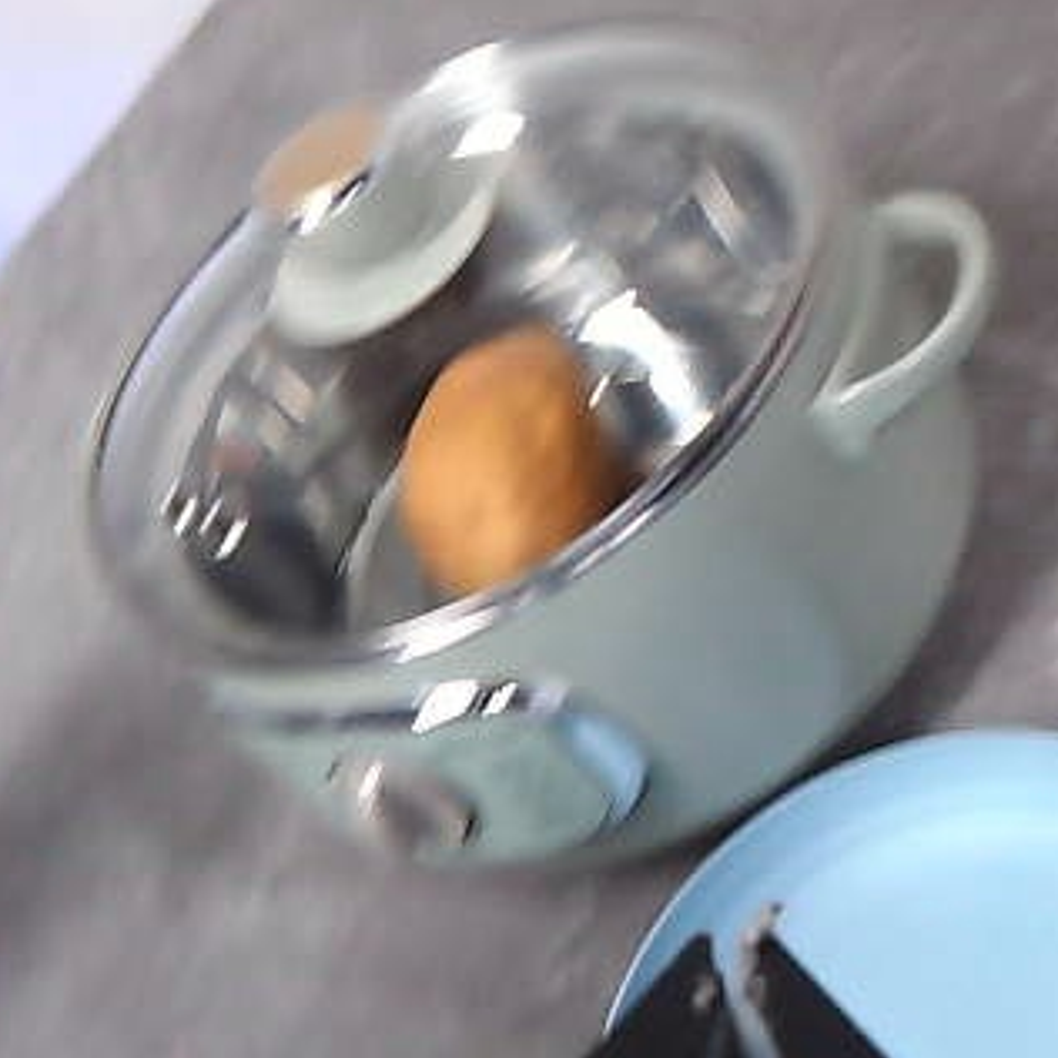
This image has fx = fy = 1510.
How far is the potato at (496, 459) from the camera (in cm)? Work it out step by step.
Physical size ~ 6.2 cm
Endpoints: (404, 506), (590, 413)
Apparent size = sqrt((590 - 404)**2 + (506 - 413)**2) = 208 px
Distance = focal length * physical size / apparent size = 1510 * 6.2 / 208 = 45.0 cm
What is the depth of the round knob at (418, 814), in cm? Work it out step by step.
Physical size ~ 3.9 cm
Endpoints: (335, 773), (467, 839)
Apparent size = sqrt((467 - 335)**2 + (839 - 773)**2) = 148 px
Distance = focal length * physical size / apparent size = 1510 * 3.9 / 148 = 39.8 cm
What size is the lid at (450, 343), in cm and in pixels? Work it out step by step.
Physical size ~ 22.6 cm
Endpoints: (136, 602), (764, 85)
Apparent size = sqrt((764 - 136)**2 + (602 - 85)**2) = 813 px
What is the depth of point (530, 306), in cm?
51.4
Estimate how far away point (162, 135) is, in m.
0.887
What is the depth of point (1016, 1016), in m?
0.388
